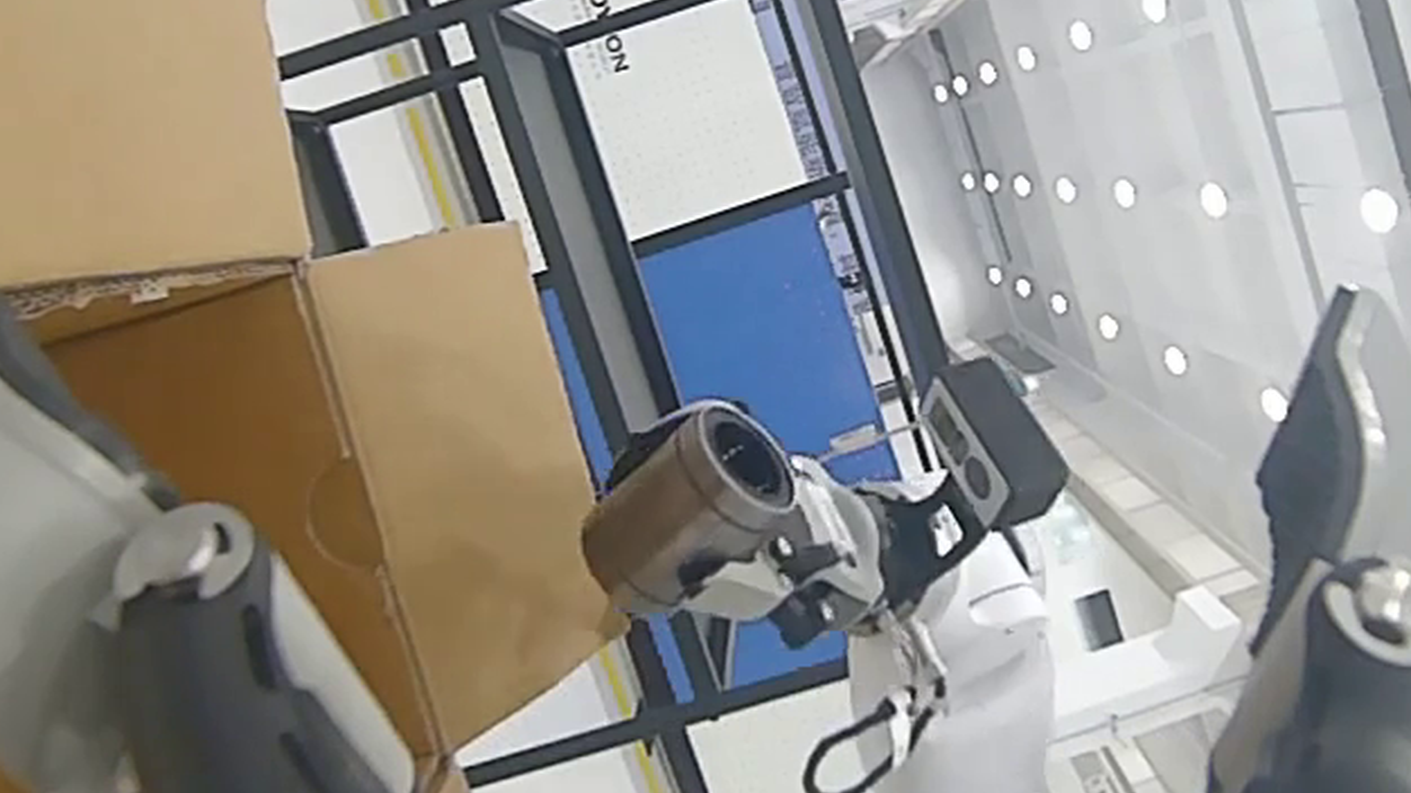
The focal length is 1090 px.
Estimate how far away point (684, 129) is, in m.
3.284
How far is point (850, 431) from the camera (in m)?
3.299
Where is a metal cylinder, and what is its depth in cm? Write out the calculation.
Pixel: (711, 494)
Edges: (593, 575), (773, 440)
Size in the image = sqrt((773 - 593)^2 + (575 - 440)^2) = 225 px
Real size ≈ 8.8 cm
Depth = focal length * real size / size in the image = 1090 * 8.8 / 225 = 42.6 cm
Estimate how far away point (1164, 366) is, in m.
7.154
